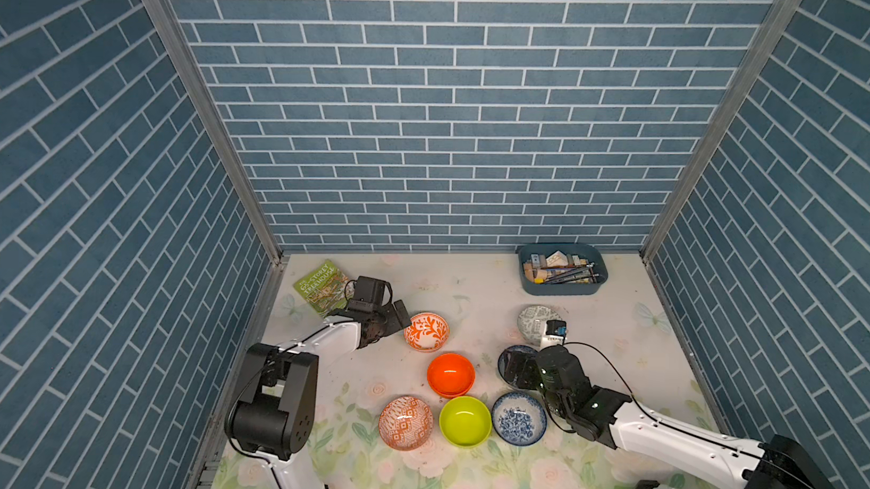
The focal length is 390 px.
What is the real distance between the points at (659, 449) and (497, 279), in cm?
69.9
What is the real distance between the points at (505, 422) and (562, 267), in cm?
51.1
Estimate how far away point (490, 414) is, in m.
0.85
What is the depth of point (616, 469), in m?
0.83
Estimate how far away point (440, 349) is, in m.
1.00
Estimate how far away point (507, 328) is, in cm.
105.5
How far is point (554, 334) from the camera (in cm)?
74.6
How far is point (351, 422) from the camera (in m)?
0.89
